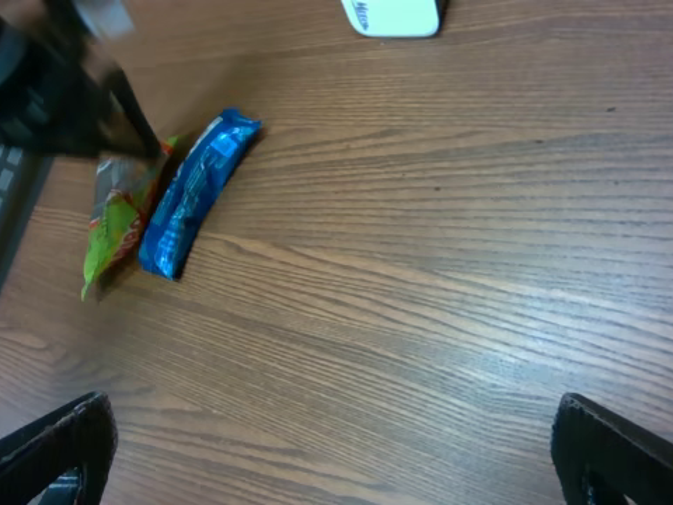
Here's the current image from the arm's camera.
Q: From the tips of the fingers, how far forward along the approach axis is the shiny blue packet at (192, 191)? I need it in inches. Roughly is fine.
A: Roughly 14 in ahead of the tips.
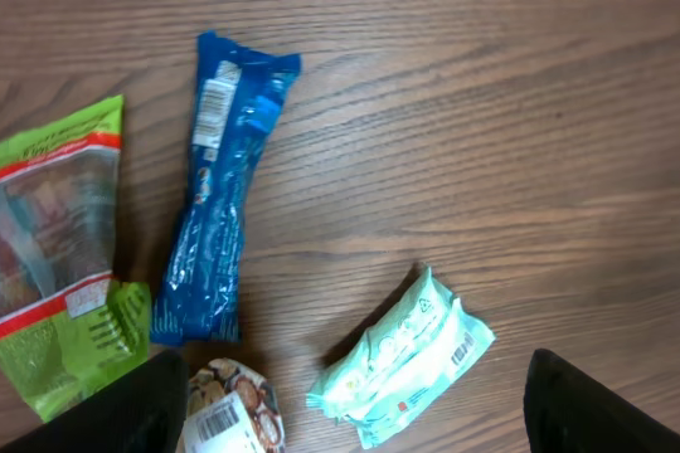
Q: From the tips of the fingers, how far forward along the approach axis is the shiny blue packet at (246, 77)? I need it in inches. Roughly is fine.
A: Roughly 7 in ahead of the tips.
